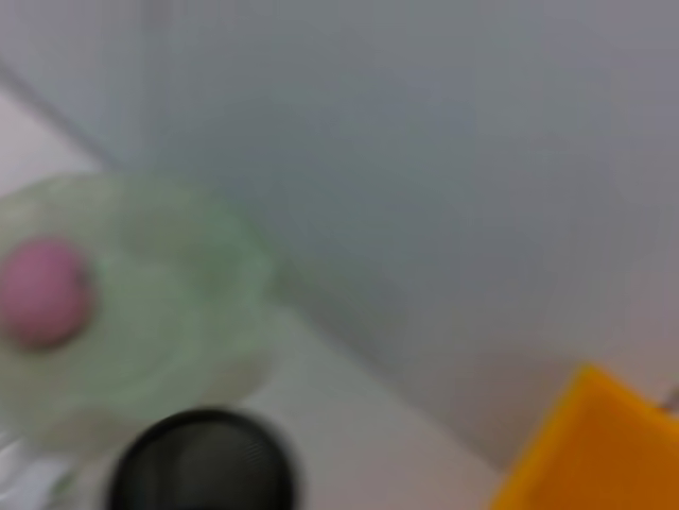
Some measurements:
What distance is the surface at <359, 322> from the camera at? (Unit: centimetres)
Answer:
About 44.5 cm from the camera.
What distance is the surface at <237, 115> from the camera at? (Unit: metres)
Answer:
0.426 m.
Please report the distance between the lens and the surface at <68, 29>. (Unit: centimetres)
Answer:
Estimated at 51.5 cm.
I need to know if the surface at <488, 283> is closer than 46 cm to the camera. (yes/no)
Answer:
yes
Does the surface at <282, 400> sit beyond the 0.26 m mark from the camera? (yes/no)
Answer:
yes
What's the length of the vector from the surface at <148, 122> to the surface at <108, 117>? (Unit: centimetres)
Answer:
Best guess: 5.6 cm.
